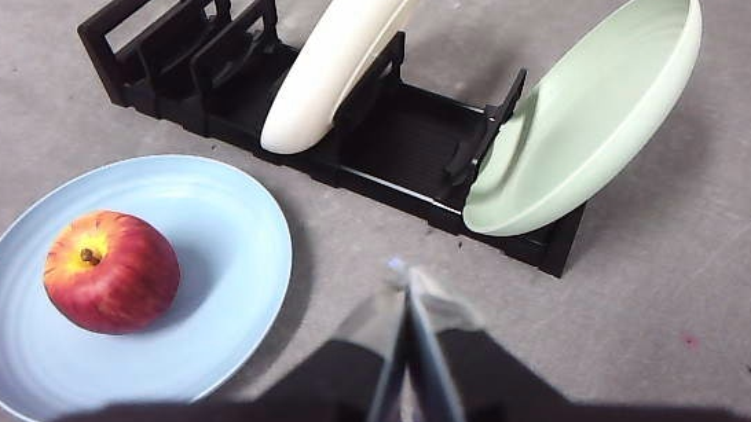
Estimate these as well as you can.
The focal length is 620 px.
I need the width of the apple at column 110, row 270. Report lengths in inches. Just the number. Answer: 3.0
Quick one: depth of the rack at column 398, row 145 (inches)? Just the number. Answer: 19.7
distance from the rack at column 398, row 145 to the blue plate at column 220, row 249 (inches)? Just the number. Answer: 6.3
